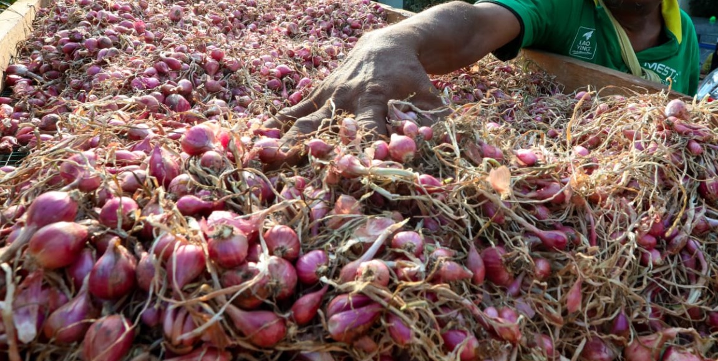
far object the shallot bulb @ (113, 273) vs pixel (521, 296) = pixel (521, 296)
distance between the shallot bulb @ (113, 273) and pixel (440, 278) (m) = 0.21
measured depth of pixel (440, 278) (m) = 0.38
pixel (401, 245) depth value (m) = 0.39
